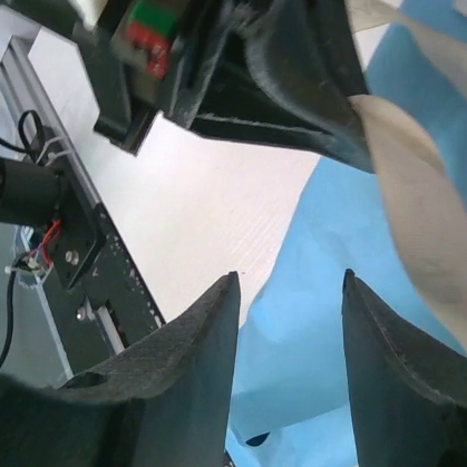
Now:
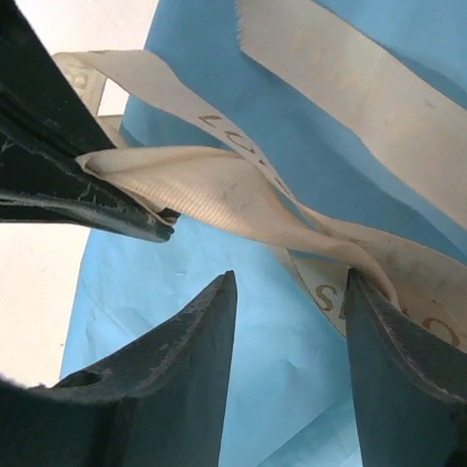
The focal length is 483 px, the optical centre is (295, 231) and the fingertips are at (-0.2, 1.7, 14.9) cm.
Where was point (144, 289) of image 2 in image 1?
[349, 217]
